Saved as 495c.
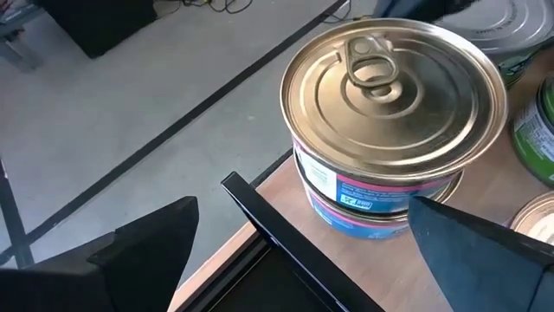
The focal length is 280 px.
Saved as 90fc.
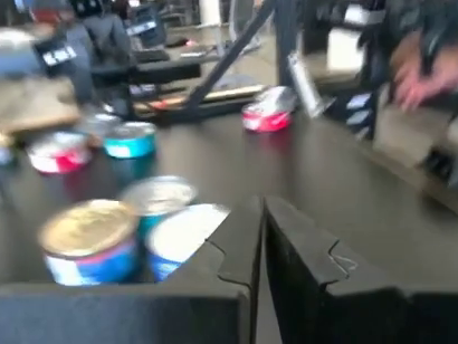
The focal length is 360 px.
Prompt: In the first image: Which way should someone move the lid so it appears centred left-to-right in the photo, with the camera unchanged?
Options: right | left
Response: left

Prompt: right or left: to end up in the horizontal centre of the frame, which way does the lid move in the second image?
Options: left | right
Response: right

